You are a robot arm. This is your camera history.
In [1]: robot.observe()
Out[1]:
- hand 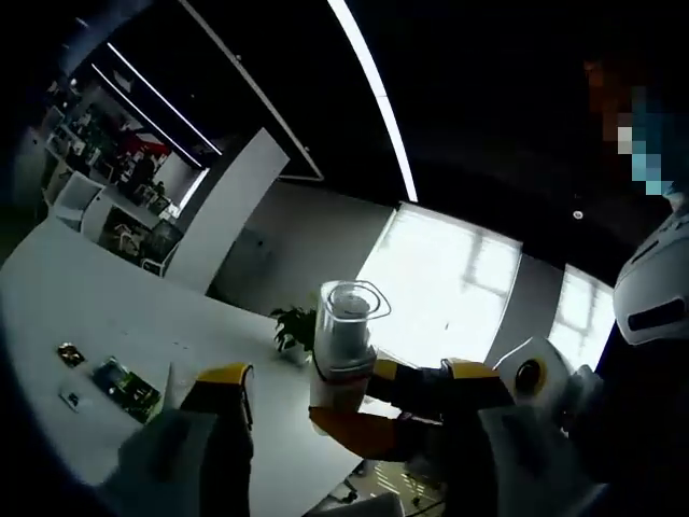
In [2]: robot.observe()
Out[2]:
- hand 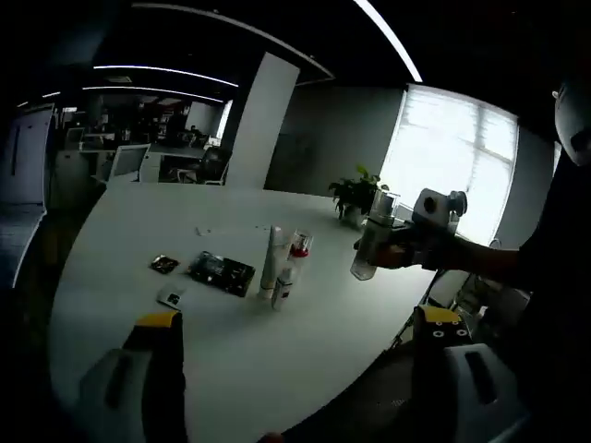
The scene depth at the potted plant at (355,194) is 109 cm.
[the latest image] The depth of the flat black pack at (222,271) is 45 cm.
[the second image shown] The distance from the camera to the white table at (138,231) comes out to 46 cm.
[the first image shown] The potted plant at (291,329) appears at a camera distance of 106 cm.
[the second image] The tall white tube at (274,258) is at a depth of 38 cm.
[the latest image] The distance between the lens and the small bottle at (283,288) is 37 cm.
